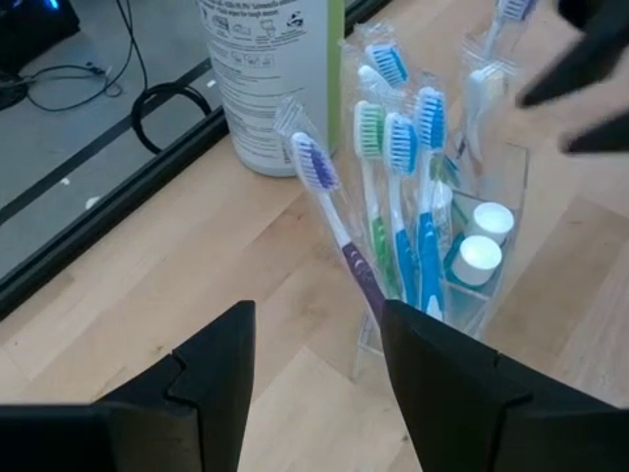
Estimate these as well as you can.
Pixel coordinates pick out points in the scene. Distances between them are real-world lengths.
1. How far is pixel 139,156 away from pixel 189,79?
Estimated: 0.46 m.
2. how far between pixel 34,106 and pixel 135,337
Roughly 1.92 m in a straight line.
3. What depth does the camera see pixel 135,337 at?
0.32 m or so.
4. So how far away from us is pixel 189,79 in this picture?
Roughly 1.80 m.
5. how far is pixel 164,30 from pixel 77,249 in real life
2.01 m or so.
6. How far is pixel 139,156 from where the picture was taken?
Roughly 1.57 m from the viewpoint.
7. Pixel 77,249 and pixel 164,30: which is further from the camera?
Pixel 164,30 is further.
